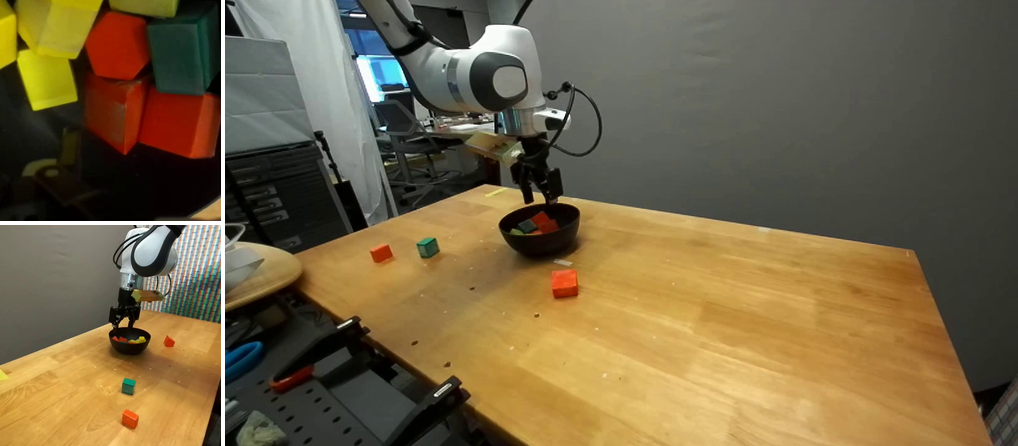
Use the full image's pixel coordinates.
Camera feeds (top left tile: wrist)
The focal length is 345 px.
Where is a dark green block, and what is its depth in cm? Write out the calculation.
Position in the image: (177, 56)
Edge pixels: (181, 7), (189, 94)
Size in pixels = √((189 − 181)² + (94 − 7)²) = 87 px
True size ≈ 4.4 cm
Depth = focal length × true size / size in pixels = 345 × 4.4 / 87 = 17.4 cm
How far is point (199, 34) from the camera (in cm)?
16.1
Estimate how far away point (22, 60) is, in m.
0.186
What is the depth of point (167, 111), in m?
0.193
